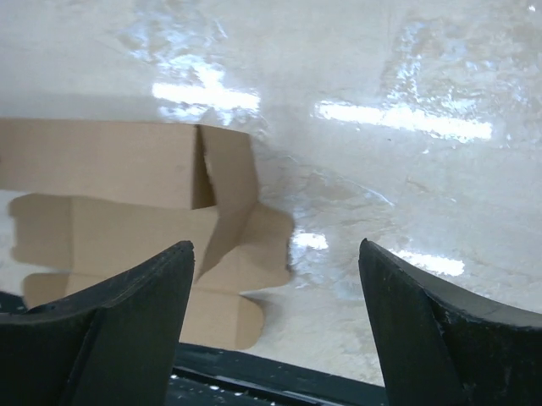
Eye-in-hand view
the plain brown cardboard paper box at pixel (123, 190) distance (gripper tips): 109 mm
